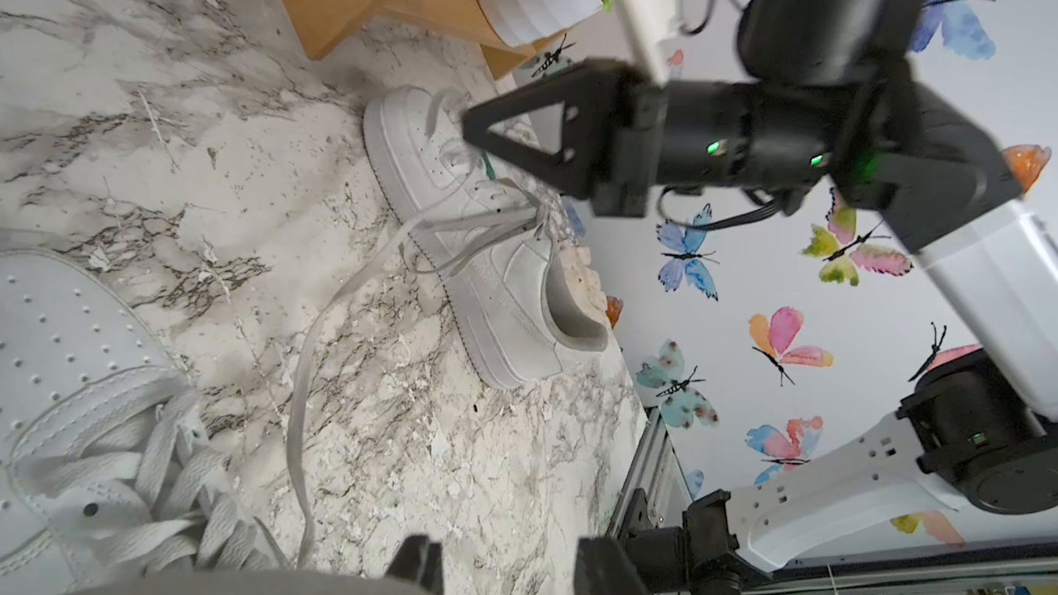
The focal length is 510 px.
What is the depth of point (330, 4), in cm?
40.2
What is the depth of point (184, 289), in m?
0.28
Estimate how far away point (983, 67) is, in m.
0.63
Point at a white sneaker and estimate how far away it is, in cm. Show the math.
Position in the image: (483, 240)
Opposite edges: (405, 88), (554, 373)
Apparent span = sqrt((554 - 405)^2 + (373 - 88)^2) = 322 px
Physical span: about 26.5 cm
Depth = focal length * physical span / apparent span = 510 * 26.5 / 322 = 42.0 cm
